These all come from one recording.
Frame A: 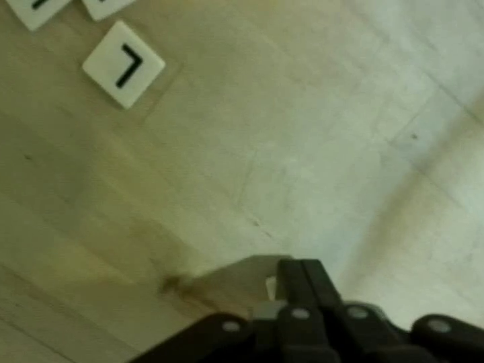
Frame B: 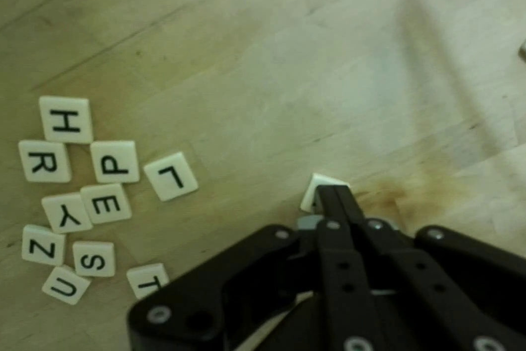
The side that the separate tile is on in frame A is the left.
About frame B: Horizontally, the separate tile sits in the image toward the left.
